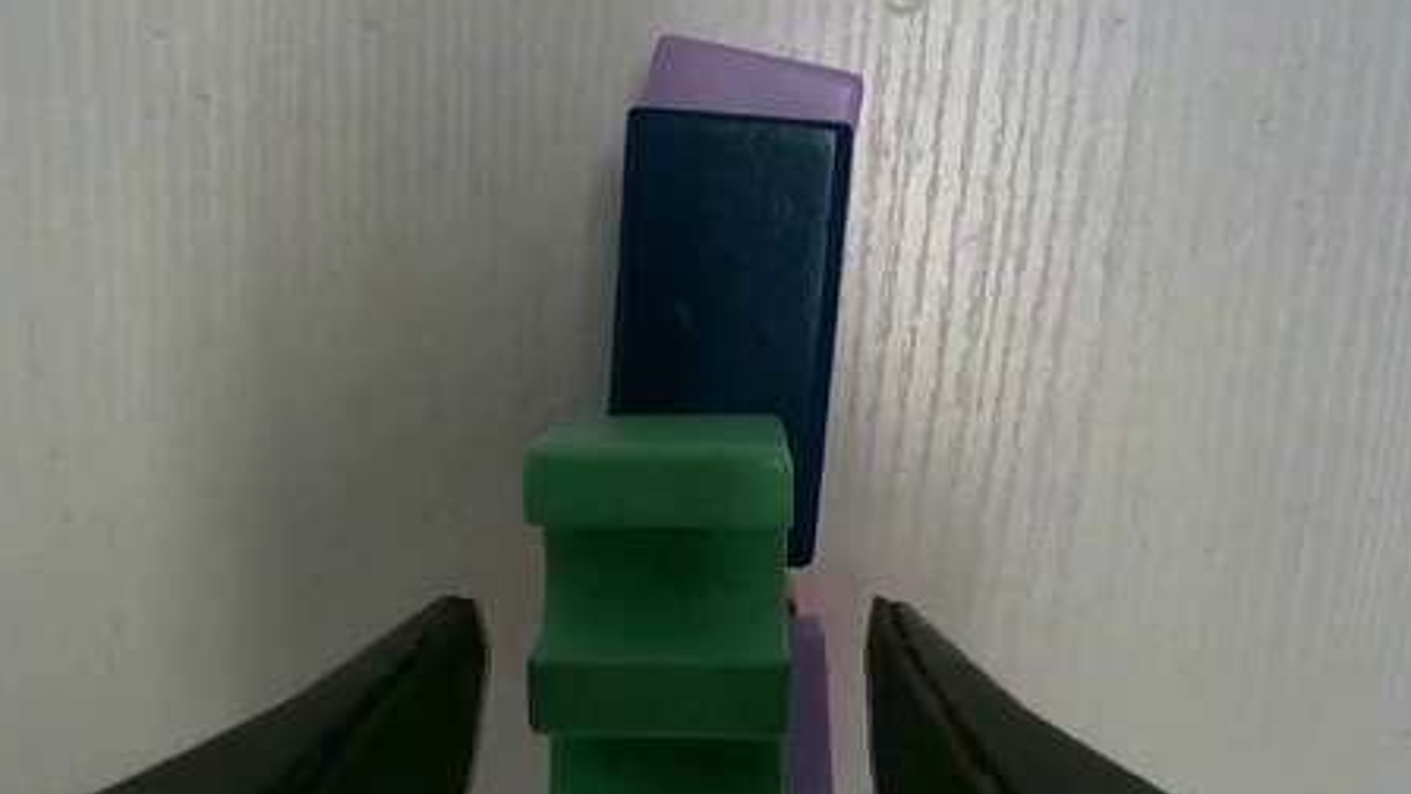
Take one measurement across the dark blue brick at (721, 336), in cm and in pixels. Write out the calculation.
Real size ~ 2.9 cm
Opposite edges: (617, 328), (833, 346)
Size in the image = sqrt((833 - 617)**2 + (346 - 328)**2) = 217 px
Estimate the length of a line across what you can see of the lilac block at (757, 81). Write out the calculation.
Real size ~ 3.0 cm
Opposite edges: (649, 70), (862, 92)
Size in the image = sqrt((862 - 649)**2 + (92 - 70)**2) = 214 px
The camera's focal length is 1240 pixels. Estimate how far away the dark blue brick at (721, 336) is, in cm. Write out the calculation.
Distance = focal length * real size / size in the image = 1240 * 2.9 / 217 = 16.6 cm
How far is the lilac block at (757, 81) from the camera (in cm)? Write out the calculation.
Distance = focal length * real size / size in the image = 1240 * 3.0 / 214 = 17.4 cm
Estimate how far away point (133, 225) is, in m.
0.205
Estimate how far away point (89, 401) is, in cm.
21.0
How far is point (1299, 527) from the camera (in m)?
0.213
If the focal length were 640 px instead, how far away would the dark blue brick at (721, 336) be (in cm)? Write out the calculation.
Distance = focal length * real size / size in the image = 640 * 2.9 / 217 = 8.6 cm
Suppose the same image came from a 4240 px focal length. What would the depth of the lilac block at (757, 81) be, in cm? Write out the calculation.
Distance = focal length * real size / size in the image = 4240 * 3.0 / 214 = 59.4 cm
